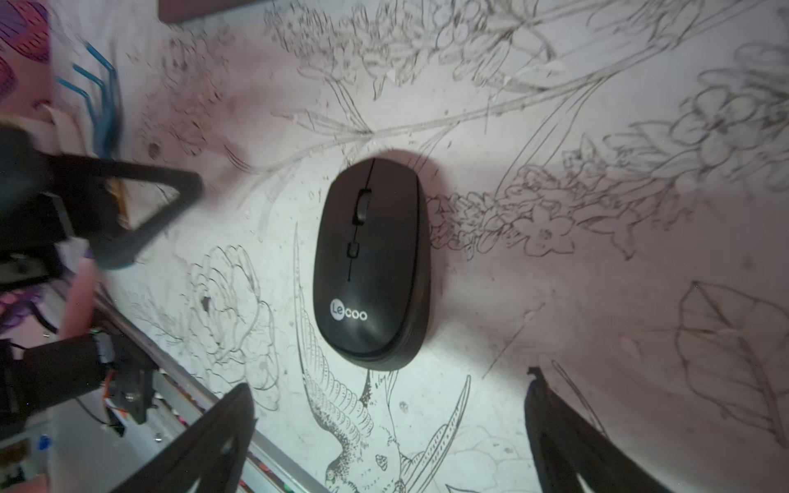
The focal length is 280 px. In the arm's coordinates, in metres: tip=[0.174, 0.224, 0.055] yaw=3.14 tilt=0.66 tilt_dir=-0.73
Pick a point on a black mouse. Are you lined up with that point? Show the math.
Black mouse: pixel (371, 279)
Where the gripper would land if it went straight down: (439, 346)
Gap right in the image ≈ -0.021 m
Gap up in the image ≈ 0.034 m
Image right, in the arm's axes = (cos(yaw), sin(yaw)) = (cos(3.14), sin(3.14)) = (-1.000, 0.002)
Image up, in the arm's axes = (-sin(yaw), cos(yaw)) = (-0.002, -1.000)
Move = gap right · image right + gap up · image up = -0.021 · (-1.000, 0.002) + 0.034 · (-0.002, -1.000) = (0.021, -0.034) m
New position = tip + move = (0.174, 0.224) + (0.021, -0.034) = (0.195, 0.190) m
Distance to move = √(0.021² + (-0.034)²) = 0.040 m
Lined up (within 0.02 m)? 0.040 ≥ 0.02, so no
